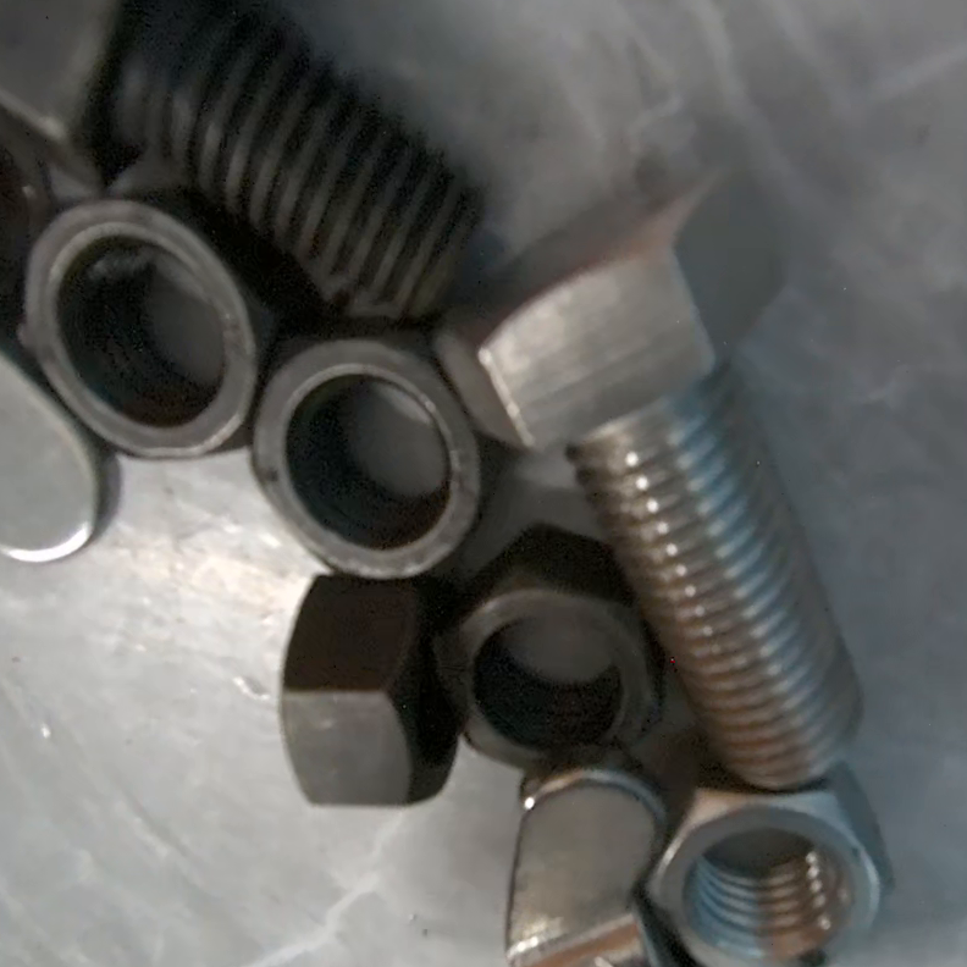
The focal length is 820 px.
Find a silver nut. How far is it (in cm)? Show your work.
Location: (771, 873)
Opposite edges: (647, 888), (887, 867)
Apparent size = sqrt((887 - 647)^2 + (888 - 867)^2) = 241 px
Physical size ≈ 2.5 cm
Depth = focal length * physical size / apparent size = 820 * 2.5 / 241 = 8.5 cm
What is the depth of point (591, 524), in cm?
8.3
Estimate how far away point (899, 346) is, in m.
0.07
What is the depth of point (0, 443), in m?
0.07
